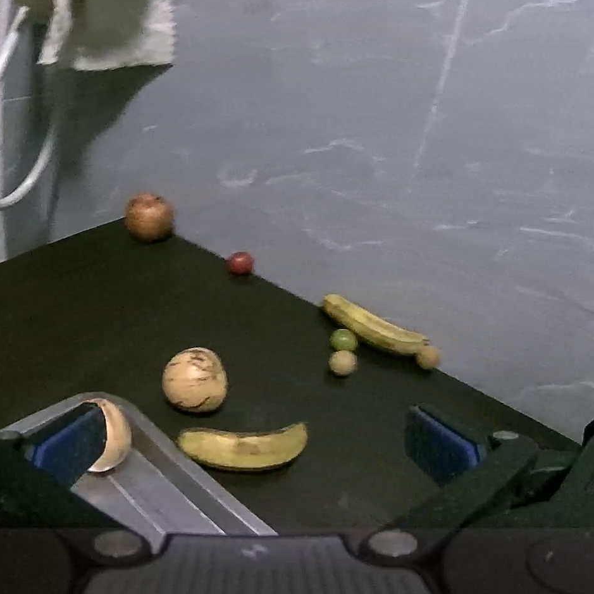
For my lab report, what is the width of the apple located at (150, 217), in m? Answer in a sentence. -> The apple located at (150, 217) has a width of 0.066 m.
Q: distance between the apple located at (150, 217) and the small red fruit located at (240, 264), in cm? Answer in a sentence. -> From the apple located at (150, 217) to the small red fruit located at (240, 264) it is 13.1 cm.
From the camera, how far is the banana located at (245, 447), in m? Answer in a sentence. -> From the viewpoint of this photo, the banana located at (245, 447) is 0.335 m away.
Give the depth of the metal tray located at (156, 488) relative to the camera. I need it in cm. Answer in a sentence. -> The metal tray located at (156, 488) is at a depth of 31.7 cm.
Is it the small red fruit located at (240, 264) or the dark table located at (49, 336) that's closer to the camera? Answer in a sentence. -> Between the small red fruit located at (240, 264) and the dark table located at (49, 336), the one that comes first in depth is the dark table.
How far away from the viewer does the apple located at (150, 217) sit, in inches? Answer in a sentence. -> The depth of the apple located at (150, 217) is 23.2 in.
